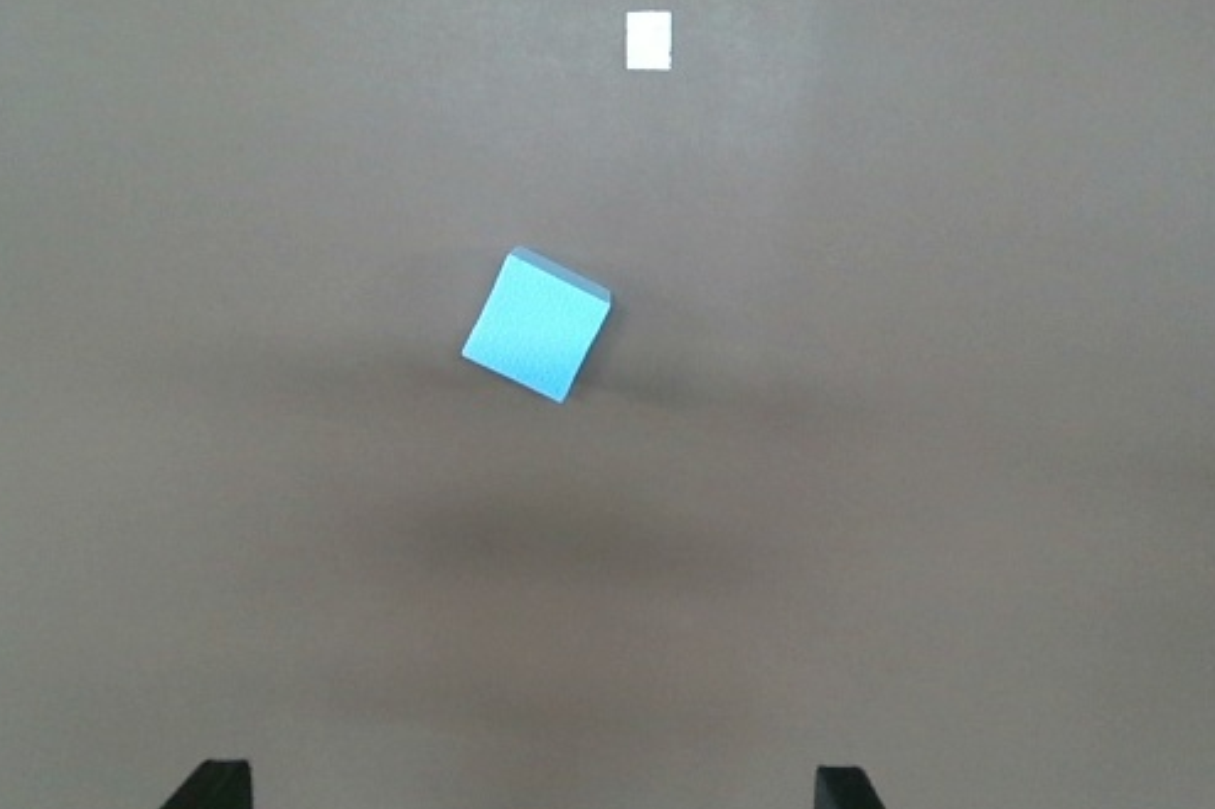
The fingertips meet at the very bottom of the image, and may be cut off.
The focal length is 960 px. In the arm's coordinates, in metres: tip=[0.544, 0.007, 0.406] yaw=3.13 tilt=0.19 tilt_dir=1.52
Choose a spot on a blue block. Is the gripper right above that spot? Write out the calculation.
Blue block: pixel (544, 313)
Spot straight below the gripper: (582, 352)
Error right in the picture: about -0.019 m
Error up in the picture: about 0.021 m
Picture right, in the arm's axes = (cos(yaw), sin(yaw)) = (cos(3.13), sin(3.13)) = (-1.000, 0.012)
Picture up, in the arm's axes = (-sin(yaw), cos(yaw)) = (-0.012, -1.000)
Move = error right * picture right + error up * picture up = -0.019 * (-1.000, 0.012) + 0.021 * (-0.012, -1.000) = (0.019, -0.021) m
New position = tip + move = (0.544, 0.007) + (0.019, -0.021) = (0.563, -0.014) m
Distance to move = sqrt(0.019^2 + (-0.021)^2) = 0.028 m
Lined up (within 0.02 m)? 0.028 >= 0.02, so no
